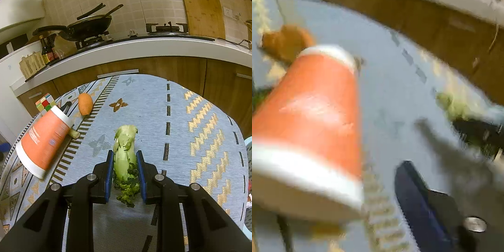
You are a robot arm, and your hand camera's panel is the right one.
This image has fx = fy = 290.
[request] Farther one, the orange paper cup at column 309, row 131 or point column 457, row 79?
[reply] I'd go with point column 457, row 79.
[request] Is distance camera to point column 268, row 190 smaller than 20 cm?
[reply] yes
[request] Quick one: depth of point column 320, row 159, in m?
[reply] Somewhere near 0.148 m.
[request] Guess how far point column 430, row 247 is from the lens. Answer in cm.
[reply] It's roughly 9.0 cm from the lens.
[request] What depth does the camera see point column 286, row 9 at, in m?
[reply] 0.362 m.
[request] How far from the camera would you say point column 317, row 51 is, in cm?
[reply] Somewhere near 21.7 cm.
